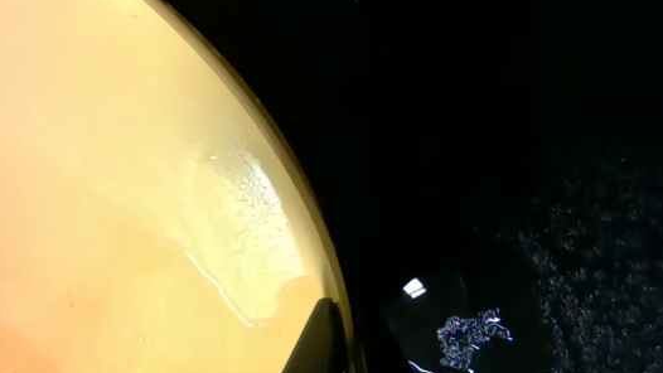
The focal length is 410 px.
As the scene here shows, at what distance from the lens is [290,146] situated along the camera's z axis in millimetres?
85

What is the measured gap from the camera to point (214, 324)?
10.8 cm

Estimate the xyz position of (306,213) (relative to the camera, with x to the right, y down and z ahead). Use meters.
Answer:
(-0.005, 0.006, 0.090)

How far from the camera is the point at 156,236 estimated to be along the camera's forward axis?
10.1cm

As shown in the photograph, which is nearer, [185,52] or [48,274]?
[185,52]

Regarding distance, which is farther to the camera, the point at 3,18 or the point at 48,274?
the point at 48,274

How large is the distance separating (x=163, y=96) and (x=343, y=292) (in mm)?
58

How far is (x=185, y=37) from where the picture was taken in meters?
0.079

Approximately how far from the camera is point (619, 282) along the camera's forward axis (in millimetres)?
86

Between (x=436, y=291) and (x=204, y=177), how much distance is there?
0.060m

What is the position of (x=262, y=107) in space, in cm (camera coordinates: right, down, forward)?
(-1.4, -1.6, 8.2)

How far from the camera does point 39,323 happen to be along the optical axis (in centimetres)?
12.3

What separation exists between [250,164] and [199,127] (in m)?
0.013

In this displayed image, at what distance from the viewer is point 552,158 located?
78 mm

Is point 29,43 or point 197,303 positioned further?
point 197,303

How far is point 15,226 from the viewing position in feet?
0.357

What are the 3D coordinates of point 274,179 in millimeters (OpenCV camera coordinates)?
(-12, -2, 88)

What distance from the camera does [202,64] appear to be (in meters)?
0.081

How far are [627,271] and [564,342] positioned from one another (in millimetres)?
23

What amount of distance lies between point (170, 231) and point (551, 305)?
0.297 ft

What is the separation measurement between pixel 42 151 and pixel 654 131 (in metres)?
0.130
